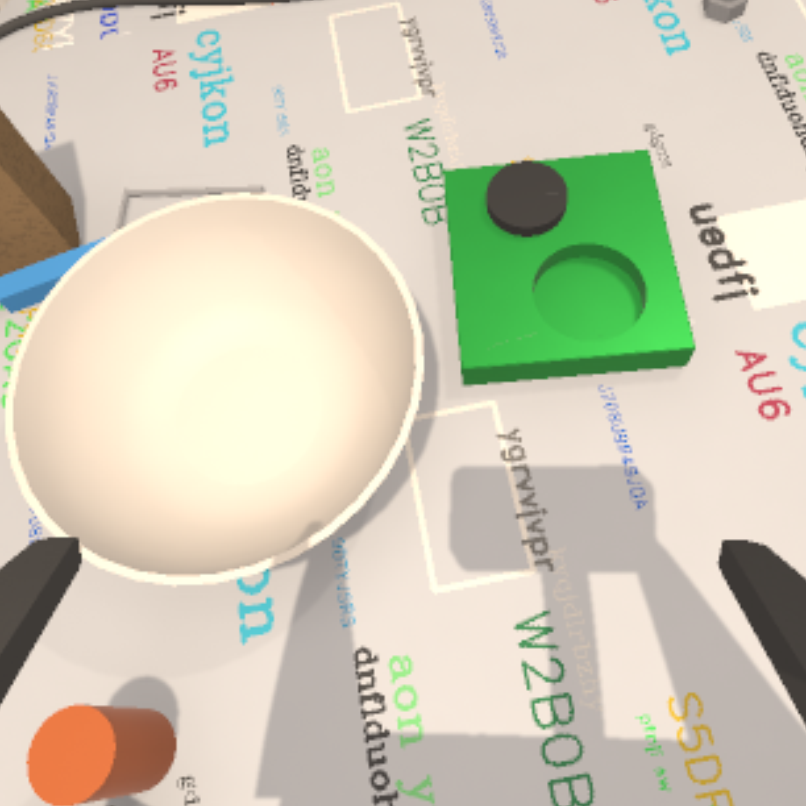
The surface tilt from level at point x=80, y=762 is 0 deg.
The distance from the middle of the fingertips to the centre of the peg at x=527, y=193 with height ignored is 189 millimeters.
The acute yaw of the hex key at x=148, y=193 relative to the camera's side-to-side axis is 2 deg.
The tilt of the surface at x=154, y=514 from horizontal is 44 deg.
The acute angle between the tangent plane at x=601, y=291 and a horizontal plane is 0 deg.
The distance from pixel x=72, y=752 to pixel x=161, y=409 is 138 millimeters.
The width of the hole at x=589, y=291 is 47 millimeters.
